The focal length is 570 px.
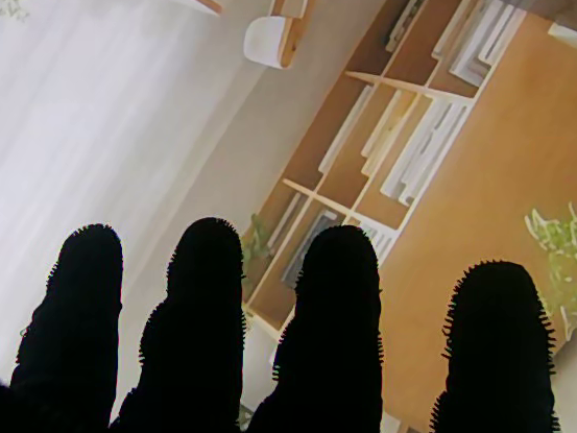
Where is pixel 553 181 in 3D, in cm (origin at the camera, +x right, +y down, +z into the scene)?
(21.2, -3.0, 51.5)

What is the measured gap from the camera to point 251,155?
51.7cm

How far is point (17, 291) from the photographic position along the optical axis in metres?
0.520

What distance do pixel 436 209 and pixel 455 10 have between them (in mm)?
172

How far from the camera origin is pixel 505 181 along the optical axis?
1.687 feet

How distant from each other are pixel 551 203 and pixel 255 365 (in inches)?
11.03

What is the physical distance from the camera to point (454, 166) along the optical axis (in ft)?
1.684

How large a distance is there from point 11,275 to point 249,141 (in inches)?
10.45

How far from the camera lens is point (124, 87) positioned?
20.71 inches

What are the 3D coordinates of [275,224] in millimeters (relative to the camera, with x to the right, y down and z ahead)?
(-13, 7, 513)

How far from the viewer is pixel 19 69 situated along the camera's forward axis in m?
0.533

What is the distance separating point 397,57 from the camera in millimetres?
518

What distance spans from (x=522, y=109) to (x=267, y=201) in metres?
0.224

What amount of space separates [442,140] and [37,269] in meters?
0.387

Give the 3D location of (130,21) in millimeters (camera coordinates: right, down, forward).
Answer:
(-154, -191, 531)

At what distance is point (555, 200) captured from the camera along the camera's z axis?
51.5 cm

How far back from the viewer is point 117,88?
0.526 m

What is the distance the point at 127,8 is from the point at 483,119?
0.340 meters
